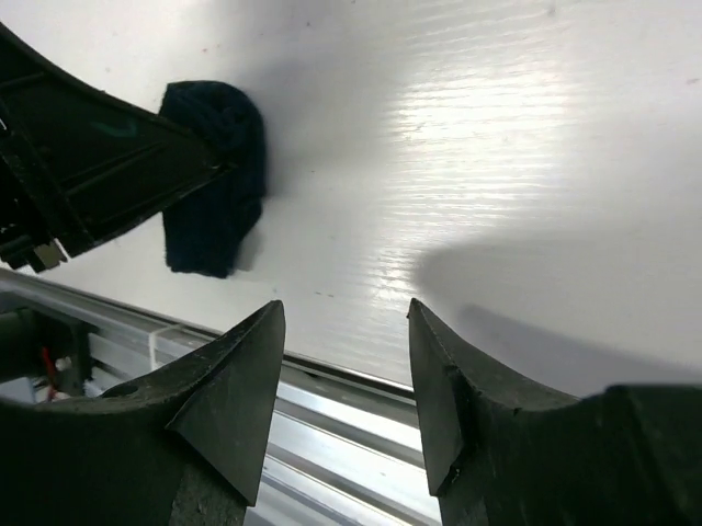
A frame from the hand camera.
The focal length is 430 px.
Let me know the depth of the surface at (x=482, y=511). I'd estimate 6.8 centimetres.
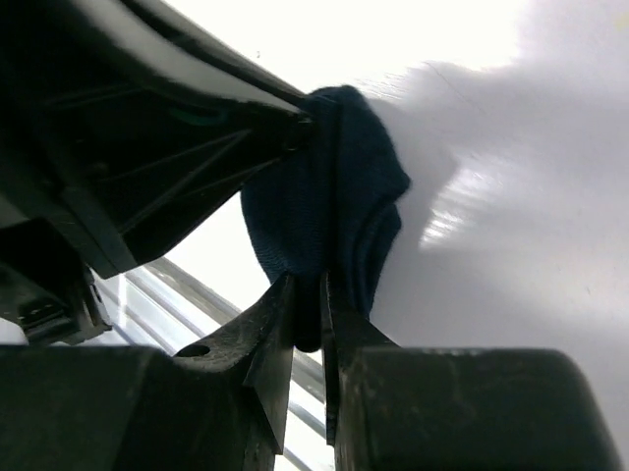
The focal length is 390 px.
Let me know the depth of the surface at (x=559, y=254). I'd estimate 11.1 centimetres.
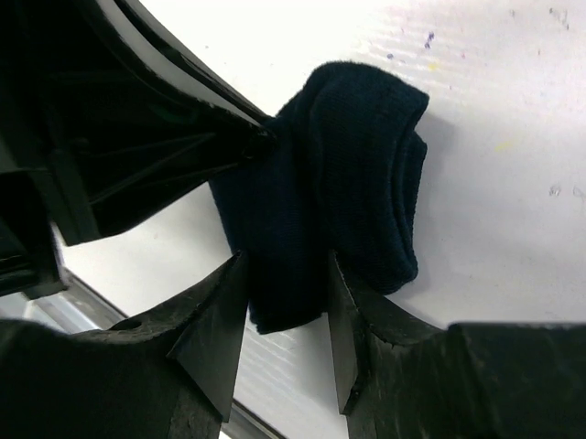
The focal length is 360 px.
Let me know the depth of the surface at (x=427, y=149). I'd estimate 14.3 centimetres.
